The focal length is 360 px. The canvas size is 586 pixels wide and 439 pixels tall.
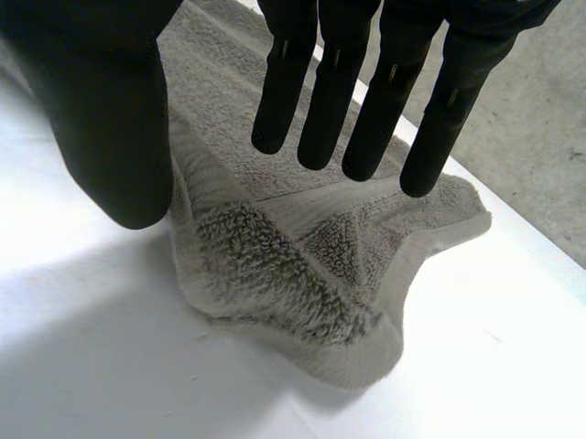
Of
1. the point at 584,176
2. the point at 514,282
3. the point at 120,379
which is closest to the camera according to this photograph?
the point at 120,379

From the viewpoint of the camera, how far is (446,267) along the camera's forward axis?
26.5 cm

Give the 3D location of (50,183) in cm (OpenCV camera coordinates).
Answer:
(-9.3, -1.3, 13.9)

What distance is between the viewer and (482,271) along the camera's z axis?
29.7cm

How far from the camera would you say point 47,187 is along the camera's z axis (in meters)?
0.14

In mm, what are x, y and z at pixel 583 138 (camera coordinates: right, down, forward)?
(389, -103, 473)

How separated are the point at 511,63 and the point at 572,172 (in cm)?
17.2

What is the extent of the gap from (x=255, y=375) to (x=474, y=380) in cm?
13.1

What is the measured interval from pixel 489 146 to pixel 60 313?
1.908ft

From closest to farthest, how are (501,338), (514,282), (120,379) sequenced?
(120,379) → (501,338) → (514,282)

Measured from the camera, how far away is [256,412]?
121 mm

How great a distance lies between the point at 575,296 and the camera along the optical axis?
0.39 meters

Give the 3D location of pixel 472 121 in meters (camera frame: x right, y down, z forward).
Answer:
(0.277, -0.144, 0.542)

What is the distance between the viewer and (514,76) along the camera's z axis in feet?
1.64

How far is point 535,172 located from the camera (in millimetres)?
514

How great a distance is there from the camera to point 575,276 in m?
0.45

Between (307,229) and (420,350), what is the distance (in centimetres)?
8.7

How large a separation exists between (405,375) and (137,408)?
0.12m

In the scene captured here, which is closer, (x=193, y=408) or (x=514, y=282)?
(x=193, y=408)

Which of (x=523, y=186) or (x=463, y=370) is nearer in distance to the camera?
(x=463, y=370)

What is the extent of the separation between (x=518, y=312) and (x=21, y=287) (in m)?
0.31

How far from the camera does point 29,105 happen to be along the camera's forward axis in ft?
0.53
